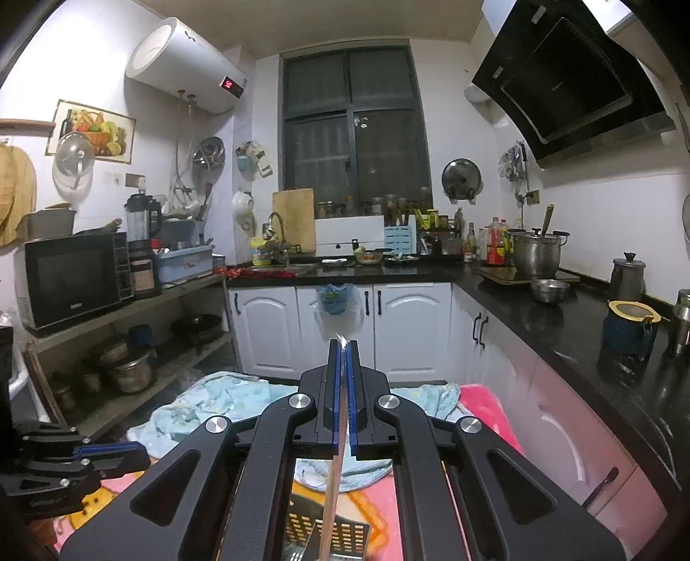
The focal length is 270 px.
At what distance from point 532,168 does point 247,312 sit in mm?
1883

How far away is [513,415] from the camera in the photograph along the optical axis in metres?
0.54

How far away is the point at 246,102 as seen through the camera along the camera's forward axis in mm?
1659

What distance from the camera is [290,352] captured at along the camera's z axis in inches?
58.56

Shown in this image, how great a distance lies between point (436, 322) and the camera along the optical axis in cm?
131.4

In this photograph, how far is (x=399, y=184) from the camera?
1820mm

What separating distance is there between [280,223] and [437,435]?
5.769 ft

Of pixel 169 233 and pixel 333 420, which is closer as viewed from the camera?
pixel 333 420

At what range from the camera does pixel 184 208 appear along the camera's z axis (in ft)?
4.25

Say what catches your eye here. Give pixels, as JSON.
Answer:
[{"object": "long wrapped wooden chopstick", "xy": [334, 488]}, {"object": "perforated utensil holder", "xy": [351, 535]}, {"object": "microwave", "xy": [73, 281]}, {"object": "black counter", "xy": [582, 328]}]

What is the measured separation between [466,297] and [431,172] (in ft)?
3.42

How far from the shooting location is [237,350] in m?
1.52

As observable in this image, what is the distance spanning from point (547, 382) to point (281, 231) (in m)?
1.67

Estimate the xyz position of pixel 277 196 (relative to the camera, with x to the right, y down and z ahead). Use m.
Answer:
(-0.485, -0.645, 1.852)

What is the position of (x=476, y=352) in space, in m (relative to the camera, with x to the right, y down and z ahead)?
(0.520, 0.271, 0.916)

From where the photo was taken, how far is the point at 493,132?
4.965ft

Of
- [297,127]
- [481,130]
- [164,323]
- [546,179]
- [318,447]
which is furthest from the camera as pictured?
[297,127]

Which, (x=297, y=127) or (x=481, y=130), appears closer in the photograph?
(x=481, y=130)
